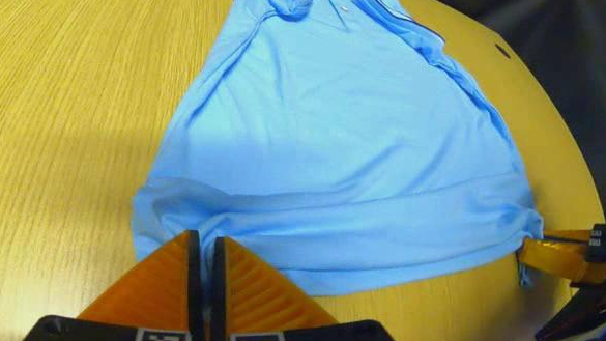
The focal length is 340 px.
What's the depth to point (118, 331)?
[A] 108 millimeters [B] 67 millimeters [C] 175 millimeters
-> [B] 67 millimeters
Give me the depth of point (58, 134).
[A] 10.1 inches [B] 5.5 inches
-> [B] 5.5 inches
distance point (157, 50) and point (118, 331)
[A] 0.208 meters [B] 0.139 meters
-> [A] 0.208 meters
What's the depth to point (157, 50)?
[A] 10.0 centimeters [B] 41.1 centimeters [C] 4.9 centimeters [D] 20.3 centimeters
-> [D] 20.3 centimeters
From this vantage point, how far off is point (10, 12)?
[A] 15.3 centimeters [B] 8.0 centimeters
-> [A] 15.3 centimeters
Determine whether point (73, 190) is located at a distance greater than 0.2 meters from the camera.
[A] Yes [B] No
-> [B] No
